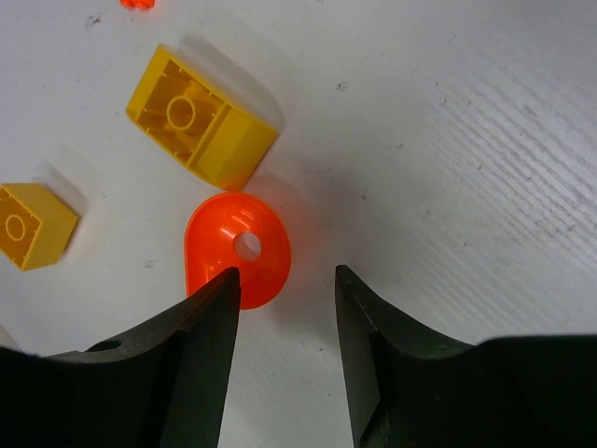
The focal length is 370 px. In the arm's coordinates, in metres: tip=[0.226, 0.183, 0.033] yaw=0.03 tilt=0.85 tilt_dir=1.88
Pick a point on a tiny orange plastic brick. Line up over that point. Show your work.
Tiny orange plastic brick: pixel (38, 223)
Spot straight below the gripper: (294, 270)
Offset right in the image ≈ -0.127 m
Offset up in the image ≈ 0.021 m
Image right, in the arm's axes = (cos(yaw), sin(yaw)) = (cos(0.03), sin(0.03)) = (1.000, 0.030)
Image up, in the arm's axes = (-sin(yaw), cos(yaw)) = (-0.030, 1.000)
Move = offset right · image right + offset up · image up = -0.127 · (1.000, 0.030) + 0.021 · (-0.030, 1.000) = (-0.128, 0.017) m
Goal = tip + move = (0.226, 0.183) + (-0.128, 0.017) = (0.098, 0.200) m
Length of the move = √((-0.128)² + 0.017²) = 0.129 m
Lined up before moving (within 0.02 m)? 0.129 ≥ 0.02, so no
